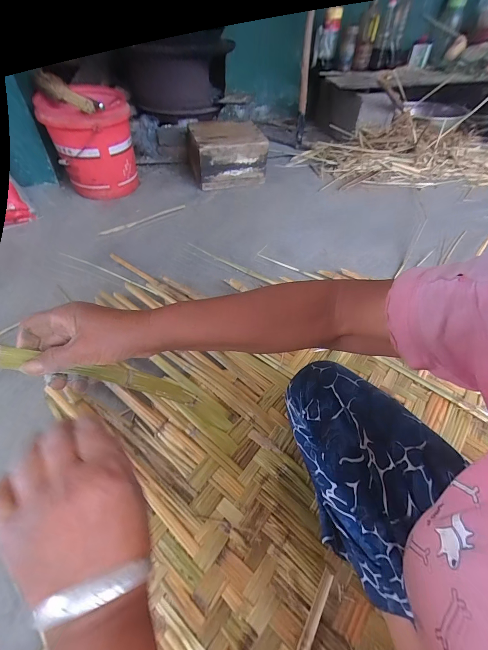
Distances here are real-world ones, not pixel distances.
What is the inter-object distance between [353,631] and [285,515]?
5.60 inches

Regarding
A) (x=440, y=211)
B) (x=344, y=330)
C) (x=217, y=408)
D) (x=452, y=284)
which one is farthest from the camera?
(x=440, y=211)

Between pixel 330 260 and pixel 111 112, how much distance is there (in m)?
0.79

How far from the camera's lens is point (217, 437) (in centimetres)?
48.4

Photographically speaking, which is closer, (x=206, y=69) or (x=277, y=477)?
(x=277, y=477)

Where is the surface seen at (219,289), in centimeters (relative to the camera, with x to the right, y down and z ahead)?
(-6.3, -9.4, 76.4)

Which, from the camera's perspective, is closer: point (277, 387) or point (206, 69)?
point (277, 387)

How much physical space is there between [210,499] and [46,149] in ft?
4.07

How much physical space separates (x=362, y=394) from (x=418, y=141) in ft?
4.70

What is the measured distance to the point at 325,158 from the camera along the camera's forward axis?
1.38m

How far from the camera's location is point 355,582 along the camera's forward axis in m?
0.38

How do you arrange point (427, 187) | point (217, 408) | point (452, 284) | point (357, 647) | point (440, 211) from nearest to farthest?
1. point (452, 284)
2. point (357, 647)
3. point (217, 408)
4. point (440, 211)
5. point (427, 187)

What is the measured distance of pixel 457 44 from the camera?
6.232 ft

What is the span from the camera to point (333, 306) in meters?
0.31

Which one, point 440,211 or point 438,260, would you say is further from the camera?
point 440,211

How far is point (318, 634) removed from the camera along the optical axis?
1.146 feet

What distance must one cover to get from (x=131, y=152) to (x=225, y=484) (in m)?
1.10

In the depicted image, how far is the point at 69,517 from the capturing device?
0.18m

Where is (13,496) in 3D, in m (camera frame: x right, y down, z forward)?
(-0.150, 0.113, 0.188)

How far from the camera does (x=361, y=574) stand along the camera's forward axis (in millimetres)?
361

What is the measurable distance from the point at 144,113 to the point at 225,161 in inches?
20.94

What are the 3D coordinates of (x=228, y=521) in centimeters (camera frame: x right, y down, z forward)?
(-2.2, 28.3, 41.2)

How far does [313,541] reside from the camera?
0.41 metres
